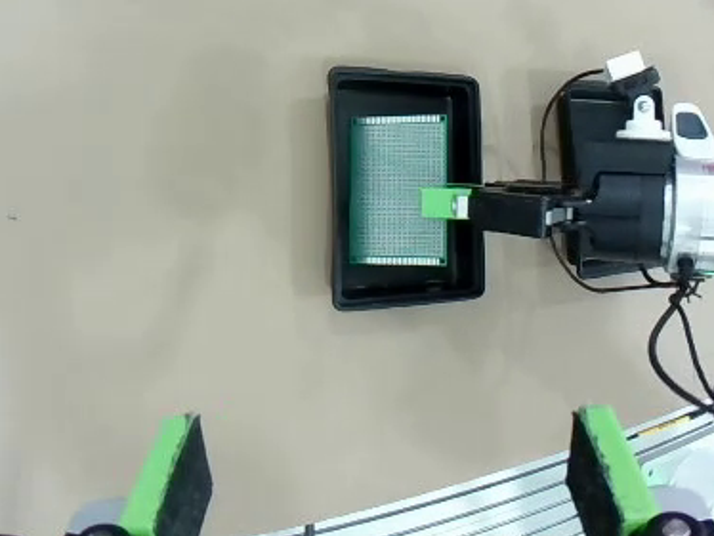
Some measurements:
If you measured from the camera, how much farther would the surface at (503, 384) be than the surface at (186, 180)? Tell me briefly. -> Around 5.1 inches deeper.
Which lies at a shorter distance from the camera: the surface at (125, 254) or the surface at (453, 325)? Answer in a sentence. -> It looks like the surface at (125, 254) is nearer.
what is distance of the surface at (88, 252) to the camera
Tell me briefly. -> Depth: 18.9 inches.
